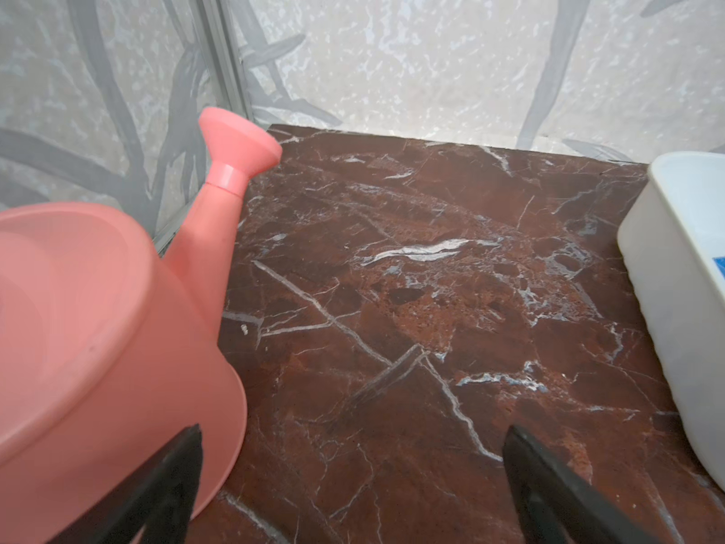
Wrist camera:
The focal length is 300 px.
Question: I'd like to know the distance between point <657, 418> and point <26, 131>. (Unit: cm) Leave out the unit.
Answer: 45.7

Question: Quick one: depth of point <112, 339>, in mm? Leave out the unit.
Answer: 78

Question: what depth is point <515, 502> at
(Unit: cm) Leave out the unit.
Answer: 9.0

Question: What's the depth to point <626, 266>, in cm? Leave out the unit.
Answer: 25.3

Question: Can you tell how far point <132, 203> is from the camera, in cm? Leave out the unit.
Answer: 30.7

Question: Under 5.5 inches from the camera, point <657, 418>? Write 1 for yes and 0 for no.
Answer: 0

